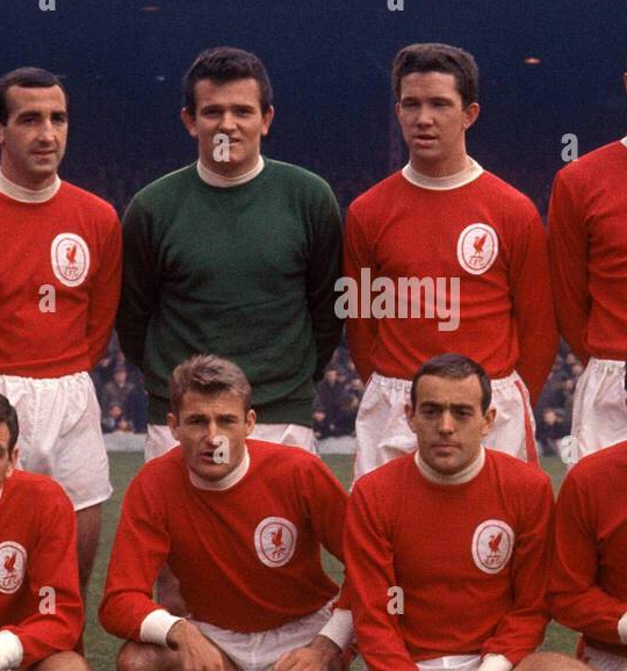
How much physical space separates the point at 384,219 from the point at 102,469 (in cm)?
105

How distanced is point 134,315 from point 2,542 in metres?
0.95

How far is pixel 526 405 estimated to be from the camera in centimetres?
498

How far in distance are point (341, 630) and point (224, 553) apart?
1.18 feet

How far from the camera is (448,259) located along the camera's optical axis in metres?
4.83

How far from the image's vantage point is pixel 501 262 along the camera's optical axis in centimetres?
488

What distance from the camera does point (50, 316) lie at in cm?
479

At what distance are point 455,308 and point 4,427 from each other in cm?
129

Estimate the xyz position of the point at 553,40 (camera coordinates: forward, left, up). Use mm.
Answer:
(22919, -3144, 3876)

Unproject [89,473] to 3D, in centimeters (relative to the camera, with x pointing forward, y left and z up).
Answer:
(484, 61, -38)

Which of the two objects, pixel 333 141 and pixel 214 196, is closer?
pixel 214 196

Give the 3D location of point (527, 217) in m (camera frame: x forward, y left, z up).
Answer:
(4.88, -0.60, 0.33)

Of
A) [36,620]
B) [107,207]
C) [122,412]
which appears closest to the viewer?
[36,620]

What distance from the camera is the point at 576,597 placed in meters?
4.24

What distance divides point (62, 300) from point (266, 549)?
0.92 metres

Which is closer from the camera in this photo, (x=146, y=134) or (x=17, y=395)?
(x=17, y=395)

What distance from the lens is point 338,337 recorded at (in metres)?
5.07

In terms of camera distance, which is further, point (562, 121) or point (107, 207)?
point (562, 121)

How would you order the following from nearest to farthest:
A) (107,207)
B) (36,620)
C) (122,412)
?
1. (36,620)
2. (107,207)
3. (122,412)

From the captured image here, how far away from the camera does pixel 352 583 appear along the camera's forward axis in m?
4.30

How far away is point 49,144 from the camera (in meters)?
4.70

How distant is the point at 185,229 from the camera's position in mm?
4865

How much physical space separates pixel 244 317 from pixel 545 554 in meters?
1.08
